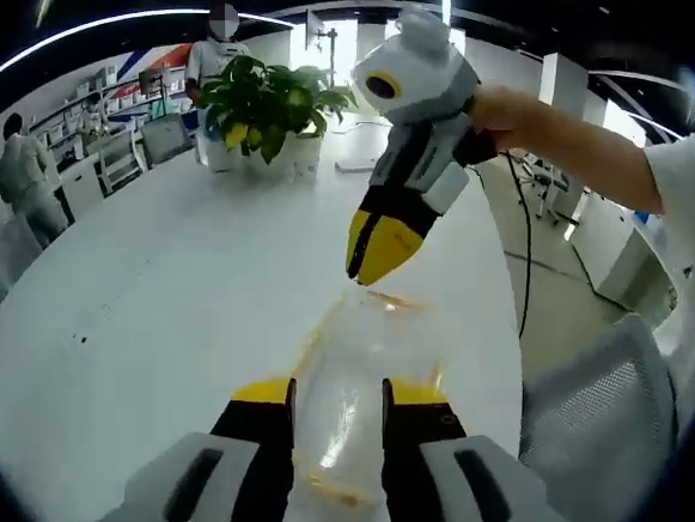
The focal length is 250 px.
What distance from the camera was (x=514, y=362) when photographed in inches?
10.04

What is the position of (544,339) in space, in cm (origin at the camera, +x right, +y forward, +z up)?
(123.7, 116.8, -49.0)

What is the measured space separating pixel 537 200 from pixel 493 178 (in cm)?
73.9

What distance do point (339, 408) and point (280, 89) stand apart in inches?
23.71

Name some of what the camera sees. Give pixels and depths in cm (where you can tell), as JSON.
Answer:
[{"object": "white table", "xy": [166, 313], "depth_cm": 28.8}, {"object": "grey mesh chair", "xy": [597, 414]}, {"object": "clear plastic container", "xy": [348, 378]}, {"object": "potted plant", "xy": [268, 103], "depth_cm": 46.4}]

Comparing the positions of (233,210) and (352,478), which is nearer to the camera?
(352,478)

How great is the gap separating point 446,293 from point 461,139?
261 mm

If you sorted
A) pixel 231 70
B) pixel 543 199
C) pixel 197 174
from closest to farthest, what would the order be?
1. pixel 231 70
2. pixel 197 174
3. pixel 543 199

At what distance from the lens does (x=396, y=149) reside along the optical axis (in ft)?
0.56

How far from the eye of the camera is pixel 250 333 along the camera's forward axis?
0.923 ft

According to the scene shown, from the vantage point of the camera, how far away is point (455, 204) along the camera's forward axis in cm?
56.7

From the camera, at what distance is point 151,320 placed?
27.4cm

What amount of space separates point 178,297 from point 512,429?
46.9 cm

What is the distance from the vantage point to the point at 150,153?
1548 millimetres

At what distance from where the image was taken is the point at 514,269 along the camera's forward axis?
5.322 ft

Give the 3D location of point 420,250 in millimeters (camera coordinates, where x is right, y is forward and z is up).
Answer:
(125, 421, 17)

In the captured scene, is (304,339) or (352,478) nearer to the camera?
(352,478)

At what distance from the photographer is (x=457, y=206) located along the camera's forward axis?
22.05 inches
